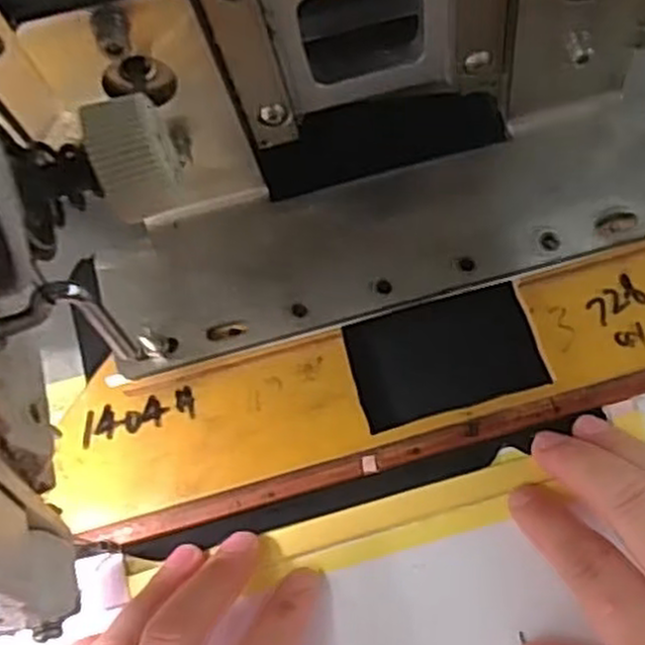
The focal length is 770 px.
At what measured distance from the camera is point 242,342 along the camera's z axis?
0.28m

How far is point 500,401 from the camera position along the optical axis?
0.854 ft

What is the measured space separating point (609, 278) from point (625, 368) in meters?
0.03

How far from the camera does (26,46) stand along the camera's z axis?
0.23m

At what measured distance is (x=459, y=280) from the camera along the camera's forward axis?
0.889 ft

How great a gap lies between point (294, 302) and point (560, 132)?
116 mm

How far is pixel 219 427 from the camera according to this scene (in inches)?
10.76

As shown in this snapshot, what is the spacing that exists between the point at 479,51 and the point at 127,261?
14.1 cm

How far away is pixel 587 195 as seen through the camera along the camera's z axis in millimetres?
275

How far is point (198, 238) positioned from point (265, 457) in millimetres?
83

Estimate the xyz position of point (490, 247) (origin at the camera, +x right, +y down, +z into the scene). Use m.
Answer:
(0.060, -0.025, 0.272)

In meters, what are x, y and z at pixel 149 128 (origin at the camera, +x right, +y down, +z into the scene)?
(-0.028, -0.031, 0.145)

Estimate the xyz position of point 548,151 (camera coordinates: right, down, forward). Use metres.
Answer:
(0.084, -0.061, 0.284)

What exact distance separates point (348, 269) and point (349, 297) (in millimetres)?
10

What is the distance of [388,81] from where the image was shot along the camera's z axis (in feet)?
0.91

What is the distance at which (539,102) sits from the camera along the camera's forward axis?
0.28 meters

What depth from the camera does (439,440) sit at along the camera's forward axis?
10.29 inches
